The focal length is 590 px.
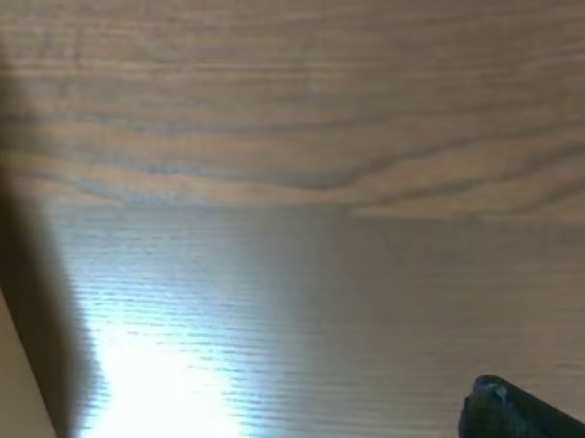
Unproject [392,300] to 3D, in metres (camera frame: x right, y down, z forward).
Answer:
(0.059, 0.049, 0.372)

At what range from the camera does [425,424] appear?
0.384 metres

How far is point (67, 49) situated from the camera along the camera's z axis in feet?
1.120

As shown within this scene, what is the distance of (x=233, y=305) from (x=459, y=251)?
0.140 meters

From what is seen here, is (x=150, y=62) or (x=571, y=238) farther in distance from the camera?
(x=571, y=238)

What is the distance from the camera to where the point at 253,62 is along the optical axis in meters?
0.349

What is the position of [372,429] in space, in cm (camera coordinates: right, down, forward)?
(4.9, 13.3, 38.3)

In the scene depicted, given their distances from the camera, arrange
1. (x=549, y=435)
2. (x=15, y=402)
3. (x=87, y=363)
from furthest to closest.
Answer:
(x=87, y=363) > (x=15, y=402) > (x=549, y=435)

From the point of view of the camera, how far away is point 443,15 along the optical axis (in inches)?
13.81

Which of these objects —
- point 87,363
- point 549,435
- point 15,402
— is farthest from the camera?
point 87,363

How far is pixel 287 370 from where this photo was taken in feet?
1.230

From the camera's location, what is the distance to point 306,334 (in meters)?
0.372

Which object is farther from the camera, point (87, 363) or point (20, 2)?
point (87, 363)

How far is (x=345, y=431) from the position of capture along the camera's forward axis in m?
0.382

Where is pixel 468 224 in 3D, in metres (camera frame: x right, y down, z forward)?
(0.102, 0.003, 0.368)

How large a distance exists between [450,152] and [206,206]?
0.485ft

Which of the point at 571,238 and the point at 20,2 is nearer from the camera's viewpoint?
the point at 20,2

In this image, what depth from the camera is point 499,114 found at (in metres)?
0.360

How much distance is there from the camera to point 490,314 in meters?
0.376

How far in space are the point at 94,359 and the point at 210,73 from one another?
0.648ft

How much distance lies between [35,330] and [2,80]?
163 mm

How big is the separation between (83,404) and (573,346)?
307 mm

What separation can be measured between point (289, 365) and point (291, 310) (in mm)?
35
